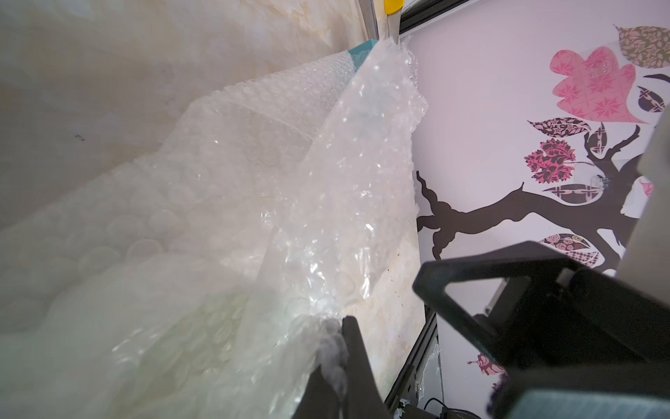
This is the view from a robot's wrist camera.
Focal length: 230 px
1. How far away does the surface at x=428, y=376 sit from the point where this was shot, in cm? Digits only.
55.4
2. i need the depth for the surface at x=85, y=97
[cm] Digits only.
11.9
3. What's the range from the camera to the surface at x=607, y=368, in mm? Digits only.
67
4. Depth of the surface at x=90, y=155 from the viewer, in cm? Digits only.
11.9
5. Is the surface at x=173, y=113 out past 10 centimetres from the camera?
Yes.
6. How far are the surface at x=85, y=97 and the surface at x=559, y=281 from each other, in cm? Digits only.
26.1
